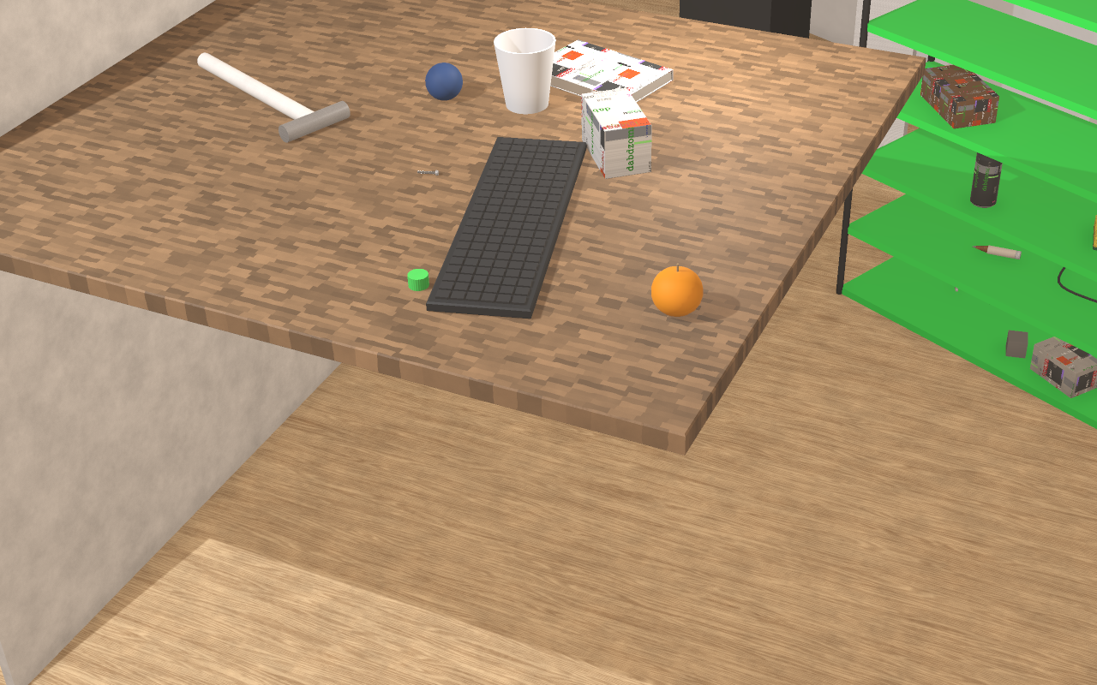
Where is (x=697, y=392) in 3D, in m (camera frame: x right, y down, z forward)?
(0.168, 0.057, 1.771)

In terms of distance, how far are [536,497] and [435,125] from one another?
972 mm

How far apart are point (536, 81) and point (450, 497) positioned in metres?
1.03

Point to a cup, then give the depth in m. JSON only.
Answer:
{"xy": [525, 68], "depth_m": 2.290}

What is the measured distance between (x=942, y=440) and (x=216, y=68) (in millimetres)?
1617

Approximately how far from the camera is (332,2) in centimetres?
271.0

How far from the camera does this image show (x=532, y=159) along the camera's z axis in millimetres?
2199

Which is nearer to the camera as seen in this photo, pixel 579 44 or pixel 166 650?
pixel 579 44

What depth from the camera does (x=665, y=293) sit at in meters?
1.86

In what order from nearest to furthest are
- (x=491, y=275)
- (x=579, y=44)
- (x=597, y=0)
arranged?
(x=491, y=275), (x=579, y=44), (x=597, y=0)

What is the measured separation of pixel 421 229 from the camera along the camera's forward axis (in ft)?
6.82

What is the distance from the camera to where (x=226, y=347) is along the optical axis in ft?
9.88

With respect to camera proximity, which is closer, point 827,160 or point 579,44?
point 827,160

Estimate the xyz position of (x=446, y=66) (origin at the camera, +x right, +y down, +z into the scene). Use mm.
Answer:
(-154, -415, 2357)

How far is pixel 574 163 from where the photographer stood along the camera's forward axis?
2188 millimetres

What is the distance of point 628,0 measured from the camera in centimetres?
502.1

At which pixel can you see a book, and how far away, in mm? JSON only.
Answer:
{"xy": [605, 71], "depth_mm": 2413}

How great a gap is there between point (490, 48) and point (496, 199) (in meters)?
0.52

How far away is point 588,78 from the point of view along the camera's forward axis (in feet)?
7.86
